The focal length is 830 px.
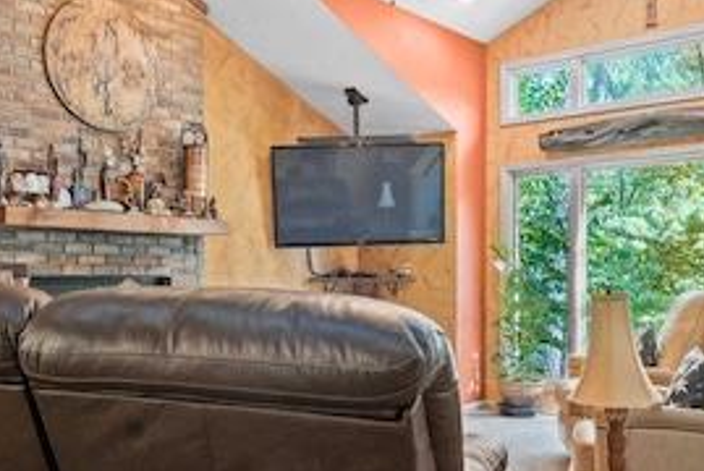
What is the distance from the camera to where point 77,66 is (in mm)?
5458

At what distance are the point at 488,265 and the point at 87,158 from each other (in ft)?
11.2

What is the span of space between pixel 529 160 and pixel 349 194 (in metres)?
1.55

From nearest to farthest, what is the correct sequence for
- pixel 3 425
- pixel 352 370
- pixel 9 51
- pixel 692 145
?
pixel 352 370 < pixel 3 425 < pixel 9 51 < pixel 692 145

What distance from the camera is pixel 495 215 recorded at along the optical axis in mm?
7115

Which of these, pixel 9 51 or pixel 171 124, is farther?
pixel 171 124

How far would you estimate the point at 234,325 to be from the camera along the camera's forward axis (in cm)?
173

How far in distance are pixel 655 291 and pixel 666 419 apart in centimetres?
342

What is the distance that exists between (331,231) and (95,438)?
475 cm

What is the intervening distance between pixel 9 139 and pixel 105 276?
1076 millimetres

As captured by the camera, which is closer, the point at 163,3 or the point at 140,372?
the point at 140,372

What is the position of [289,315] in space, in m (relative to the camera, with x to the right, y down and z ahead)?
(-0.13, 0.17, 1.72)

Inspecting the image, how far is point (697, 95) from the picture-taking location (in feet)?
19.8

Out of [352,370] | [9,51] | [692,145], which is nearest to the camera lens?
[352,370]

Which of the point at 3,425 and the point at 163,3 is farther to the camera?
the point at 163,3

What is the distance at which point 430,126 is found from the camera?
6.92 meters

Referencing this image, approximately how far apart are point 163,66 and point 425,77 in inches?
77.9

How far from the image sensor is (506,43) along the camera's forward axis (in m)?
7.12

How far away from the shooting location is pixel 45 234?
5253mm

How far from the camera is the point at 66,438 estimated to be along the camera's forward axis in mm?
1974

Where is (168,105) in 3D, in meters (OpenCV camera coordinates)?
(-1.30, -0.90, 6.01)

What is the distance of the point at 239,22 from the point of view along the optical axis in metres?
6.37

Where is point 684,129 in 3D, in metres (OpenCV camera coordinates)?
(2.35, -0.73, 5.97)
